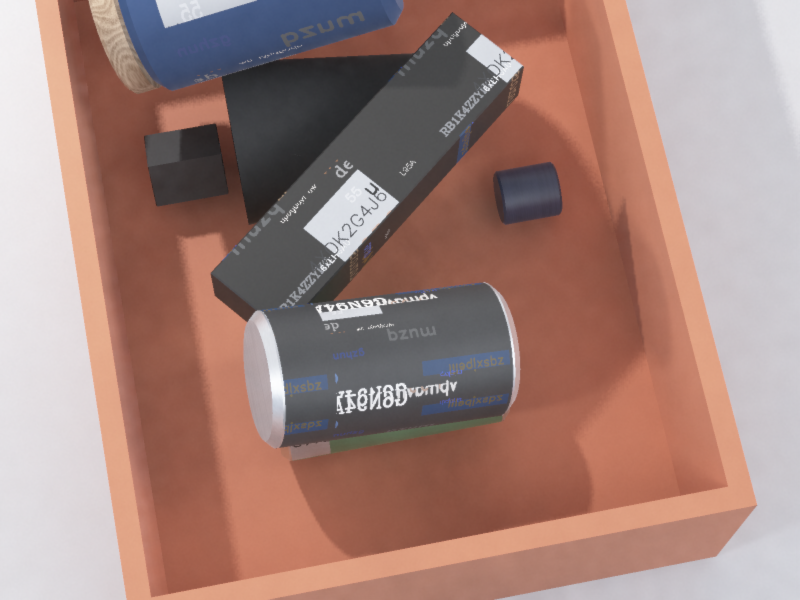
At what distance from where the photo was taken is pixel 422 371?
0.923 meters

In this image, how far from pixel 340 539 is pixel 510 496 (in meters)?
0.094

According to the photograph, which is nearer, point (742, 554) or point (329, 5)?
point (329, 5)

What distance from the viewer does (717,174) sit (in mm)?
1120

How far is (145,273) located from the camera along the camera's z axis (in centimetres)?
109.3

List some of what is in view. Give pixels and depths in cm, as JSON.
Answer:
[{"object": "cylinder", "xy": [527, 193], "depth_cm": 108.0}, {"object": "box", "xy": [371, 174], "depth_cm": 99.2}]

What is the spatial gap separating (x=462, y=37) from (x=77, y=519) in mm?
327

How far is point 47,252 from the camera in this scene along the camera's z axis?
110.0 centimetres

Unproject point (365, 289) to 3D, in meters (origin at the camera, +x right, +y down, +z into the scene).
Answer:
(-0.019, -0.006, 1.092)

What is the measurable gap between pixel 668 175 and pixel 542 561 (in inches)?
7.99

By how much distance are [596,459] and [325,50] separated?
11.22 inches

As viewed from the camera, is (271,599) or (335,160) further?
(335,160)

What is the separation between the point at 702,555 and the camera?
1036 mm

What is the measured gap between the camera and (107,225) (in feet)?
3.562

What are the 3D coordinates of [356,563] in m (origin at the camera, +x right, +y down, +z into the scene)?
(-0.020, 0.123, 0.923)

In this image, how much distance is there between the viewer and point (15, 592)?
3.404 ft

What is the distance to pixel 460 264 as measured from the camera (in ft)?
3.599
